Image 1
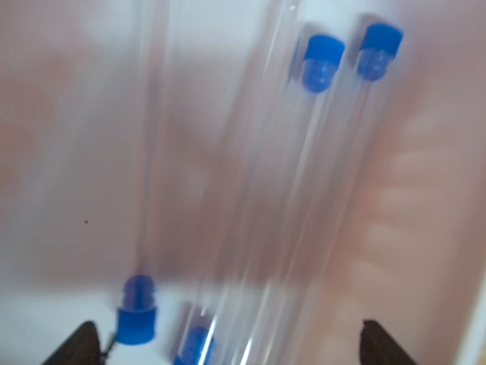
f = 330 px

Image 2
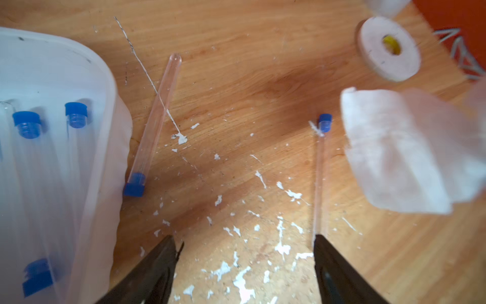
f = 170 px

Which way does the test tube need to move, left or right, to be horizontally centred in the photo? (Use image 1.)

Right.

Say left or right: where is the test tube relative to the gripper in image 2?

Left.

